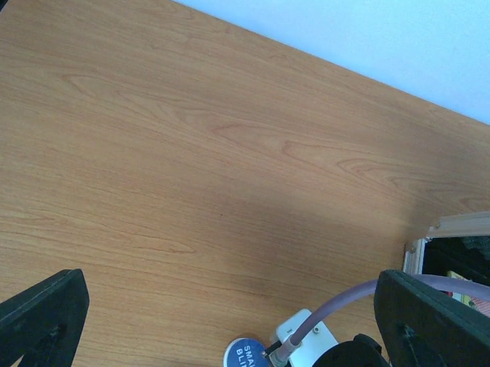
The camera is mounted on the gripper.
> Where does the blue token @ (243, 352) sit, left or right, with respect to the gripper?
Right
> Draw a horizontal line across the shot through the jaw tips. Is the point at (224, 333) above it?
No
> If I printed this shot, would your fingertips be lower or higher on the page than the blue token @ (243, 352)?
Higher
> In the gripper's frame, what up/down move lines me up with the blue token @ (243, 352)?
Down by 9.7 inches
